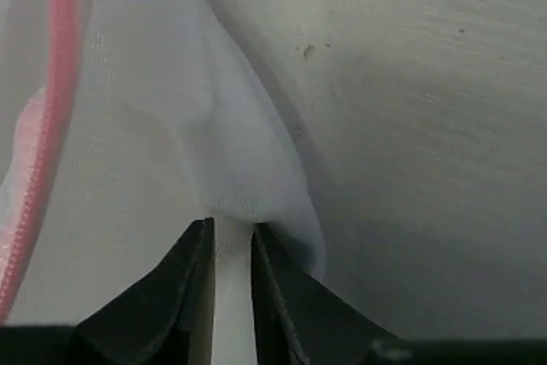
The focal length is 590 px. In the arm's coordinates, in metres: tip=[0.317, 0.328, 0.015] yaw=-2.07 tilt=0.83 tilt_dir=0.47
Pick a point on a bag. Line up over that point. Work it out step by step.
Bag: pixel (0, 94)
Spot straight below the gripper: (230, 216)
Error right in the image ≈ -0.084 m
Error up in the image ≈ 0.016 m
Image right, in the arm's axes = (cos(yaw), sin(yaw)) = (cos(-2.07), sin(-2.07)) = (-0.479, -0.878)
Image up, in the arm's axes = (-sin(yaw), cos(yaw)) = (0.878, -0.479)
Move = error right × image right + error up × image up = -0.084 × (-0.479, -0.878) + 0.016 × (0.878, -0.479) = (0.054, 0.066) m
New position = tip + move = (0.317, 0.328) + (0.054, 0.066) = (0.371, 0.394) m
Distance to move = √(0.054² + 0.066²) = 0.085 m
Lined up before moving (within 0.02 m)? 0.085 ≥ 0.02, so no
